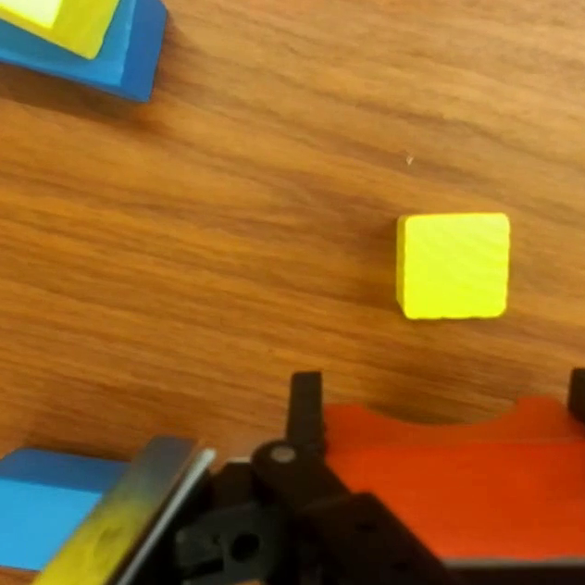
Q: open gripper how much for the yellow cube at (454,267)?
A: Maybe 3 centimetres.
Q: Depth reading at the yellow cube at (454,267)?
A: Looks like 19 centimetres.
